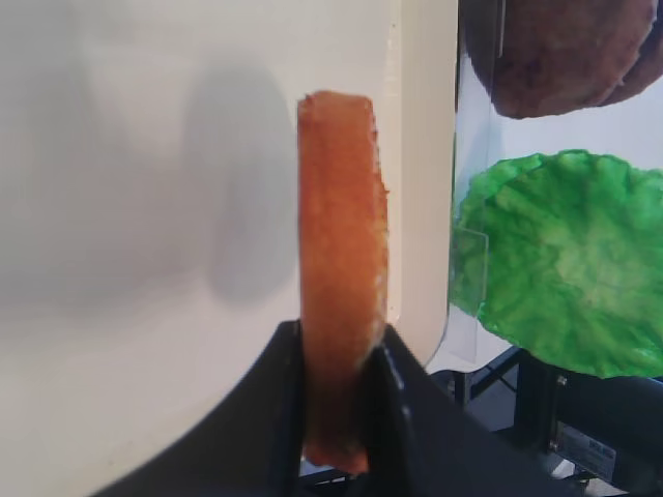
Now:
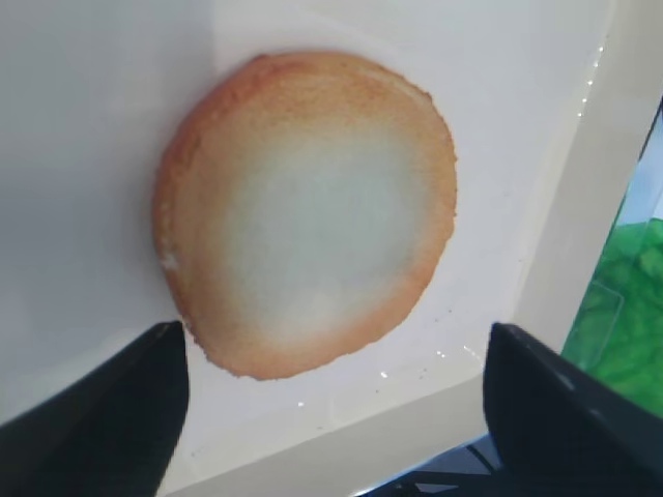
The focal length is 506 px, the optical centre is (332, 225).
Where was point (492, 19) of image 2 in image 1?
[279, 18]
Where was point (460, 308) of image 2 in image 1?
hidden
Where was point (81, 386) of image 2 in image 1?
on the gripper
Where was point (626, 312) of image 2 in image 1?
[500, 248]
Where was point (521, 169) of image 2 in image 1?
hidden
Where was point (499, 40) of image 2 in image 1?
[293, 35]
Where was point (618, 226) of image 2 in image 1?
[473, 175]
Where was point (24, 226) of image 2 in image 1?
out of view
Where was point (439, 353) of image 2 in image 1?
hidden
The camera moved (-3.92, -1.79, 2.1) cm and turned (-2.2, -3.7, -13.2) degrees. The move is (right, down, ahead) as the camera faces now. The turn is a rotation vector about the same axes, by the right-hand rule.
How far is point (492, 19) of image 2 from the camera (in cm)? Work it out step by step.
Match in image 1: (279, 18)
Lens distortion: small
With the camera's turn undone = (279, 18) rotated by (2.2, 3.7, 13.2) degrees = (363, -8)
Disparity in x = 363 - 492 = -129 px
Pixels from centre = 363 - 332 = 31 px
Depth = (focal length · move right - pixels from centre · move ahead) / disparity = (506 · (-3.92) - 31 · 2.1) / (-129) = (-1983.52 - 65.1) / (-129) = -2048.62 / (-129) = 15.9 cm
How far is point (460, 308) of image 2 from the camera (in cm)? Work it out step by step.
Match in image 1: hidden, so can't triangulate
Estimated depth ≈ 22.1 cm
